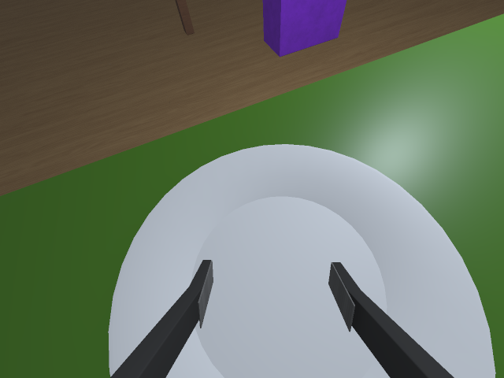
What's the camera depth reading for the plate @ (284, 266)?
a) 13.9 in
b) 6.8 in
c) 3.4 in
d) 28.2 in

b)

Along the viewing direction, how far away is the point at (333, 71)?
a) 58.2 in
b) 334.3 in
c) 104.2 in
d) 186.7 in

a)

Which is further into the scene, the point at (123, 290) or the point at (39, 233)?
a) the point at (123, 290)
b) the point at (39, 233)

b)

I'd like the distance from the camera to the point at (379, 287).
a) 6.4 in
b) 19.8 in
c) 11.2 in
d) 3.6 in

a)

Relative to the point at (318, 286), how far back does the point at (328, 121) sit?
a) 1.5 in
b) 3.5 in
c) 2.3 in
d) 1.0 in

b)

